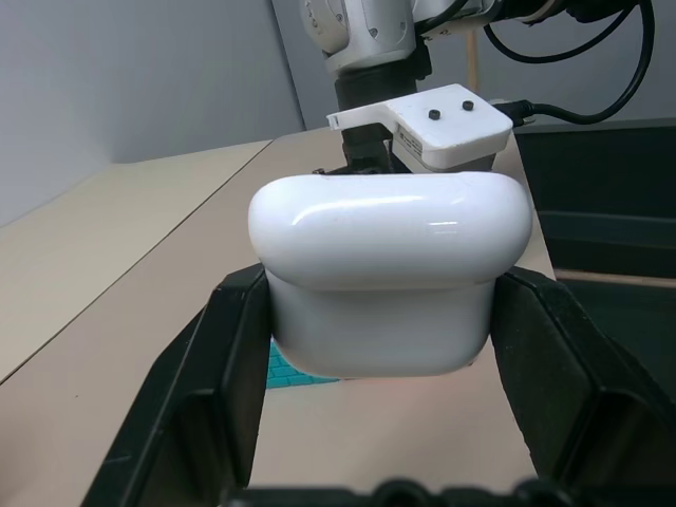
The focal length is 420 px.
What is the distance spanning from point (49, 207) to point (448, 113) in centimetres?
72.3

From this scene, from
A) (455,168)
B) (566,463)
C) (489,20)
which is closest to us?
(566,463)

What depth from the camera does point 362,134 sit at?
0.250 meters

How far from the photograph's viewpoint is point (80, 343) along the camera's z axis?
1.029 ft

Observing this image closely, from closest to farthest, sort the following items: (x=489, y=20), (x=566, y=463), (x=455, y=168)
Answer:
(x=566, y=463), (x=455, y=168), (x=489, y=20)

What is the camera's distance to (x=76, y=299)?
37.7cm

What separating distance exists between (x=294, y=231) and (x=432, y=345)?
0.040 meters

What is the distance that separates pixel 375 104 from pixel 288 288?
168 mm

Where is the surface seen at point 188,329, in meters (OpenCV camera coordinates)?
(-0.026, 0.013, 0.071)

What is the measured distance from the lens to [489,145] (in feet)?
0.645

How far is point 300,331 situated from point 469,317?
0.117 feet

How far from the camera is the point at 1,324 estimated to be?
1.210 ft

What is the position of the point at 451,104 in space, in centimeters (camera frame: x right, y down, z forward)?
(5.7, -7.6, 21.1)

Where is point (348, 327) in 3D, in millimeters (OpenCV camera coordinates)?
(2, 15, 87)

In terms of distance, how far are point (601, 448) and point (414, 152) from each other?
0.543 ft

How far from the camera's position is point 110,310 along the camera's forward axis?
34.6 centimetres

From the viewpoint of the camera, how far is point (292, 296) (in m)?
0.086

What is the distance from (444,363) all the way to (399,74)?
0.197 m

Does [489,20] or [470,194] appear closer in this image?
[470,194]

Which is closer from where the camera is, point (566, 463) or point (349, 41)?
point (566, 463)

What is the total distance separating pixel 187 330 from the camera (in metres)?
0.071

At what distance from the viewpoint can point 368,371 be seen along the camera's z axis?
0.299ft
